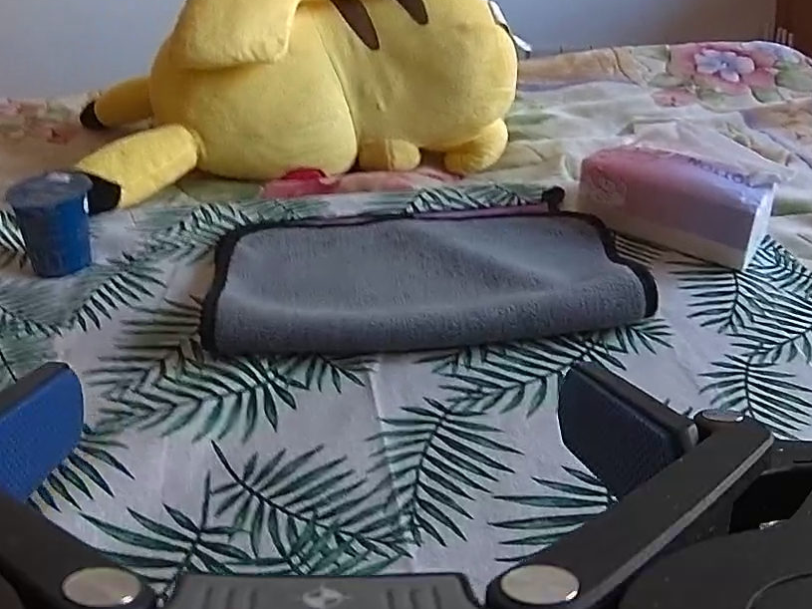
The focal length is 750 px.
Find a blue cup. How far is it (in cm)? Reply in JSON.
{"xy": [56, 225], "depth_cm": 51.8}
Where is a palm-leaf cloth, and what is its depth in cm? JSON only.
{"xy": [280, 464], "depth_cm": 35.5}
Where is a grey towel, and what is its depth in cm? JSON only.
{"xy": [424, 285], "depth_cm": 48.9}
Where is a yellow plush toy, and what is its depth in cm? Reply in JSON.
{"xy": [340, 86], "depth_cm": 72.6}
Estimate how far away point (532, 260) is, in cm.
51.1
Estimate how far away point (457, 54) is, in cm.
72.1
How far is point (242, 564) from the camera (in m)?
0.296
